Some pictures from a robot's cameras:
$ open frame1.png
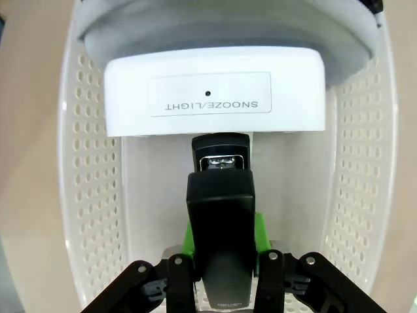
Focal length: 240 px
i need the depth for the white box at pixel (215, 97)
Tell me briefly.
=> 121 millimetres or so.
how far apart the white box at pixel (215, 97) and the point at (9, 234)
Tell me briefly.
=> roughly 349 millimetres
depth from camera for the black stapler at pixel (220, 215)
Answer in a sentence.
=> It's 101 millimetres away.
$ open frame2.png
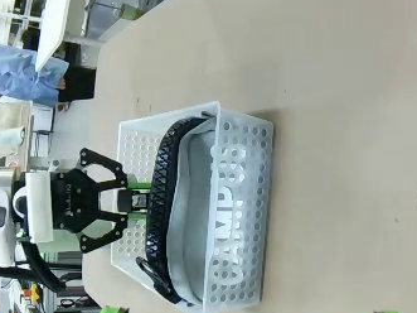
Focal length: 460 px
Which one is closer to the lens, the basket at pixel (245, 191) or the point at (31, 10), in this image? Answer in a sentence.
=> It's the basket at pixel (245, 191).
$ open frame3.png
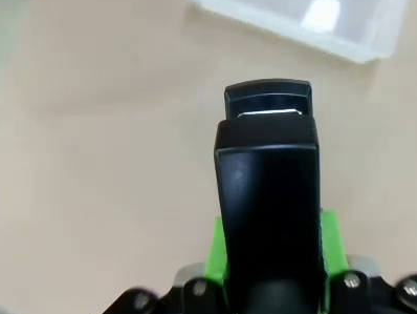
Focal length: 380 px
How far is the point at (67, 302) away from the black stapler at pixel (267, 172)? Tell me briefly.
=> Around 428 millimetres.
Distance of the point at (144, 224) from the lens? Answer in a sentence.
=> It's roughly 418 millimetres from the lens.
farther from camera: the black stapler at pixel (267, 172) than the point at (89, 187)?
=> No
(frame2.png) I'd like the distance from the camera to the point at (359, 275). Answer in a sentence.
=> It's roughly 351 millimetres from the lens.
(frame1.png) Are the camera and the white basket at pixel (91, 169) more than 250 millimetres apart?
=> No
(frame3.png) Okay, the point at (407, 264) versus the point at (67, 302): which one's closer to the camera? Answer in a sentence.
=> The point at (407, 264) is closest.
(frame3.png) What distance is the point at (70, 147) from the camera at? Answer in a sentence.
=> The depth is 436 millimetres.
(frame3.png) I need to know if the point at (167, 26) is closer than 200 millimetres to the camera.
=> No
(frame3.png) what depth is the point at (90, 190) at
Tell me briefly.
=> 431 millimetres from the camera.
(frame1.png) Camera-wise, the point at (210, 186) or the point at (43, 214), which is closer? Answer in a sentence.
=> The nearer one is the point at (210, 186).
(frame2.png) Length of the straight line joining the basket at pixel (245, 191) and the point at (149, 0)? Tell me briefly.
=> Roughly 1977 millimetres.
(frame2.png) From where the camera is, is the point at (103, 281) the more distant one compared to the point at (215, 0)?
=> Yes
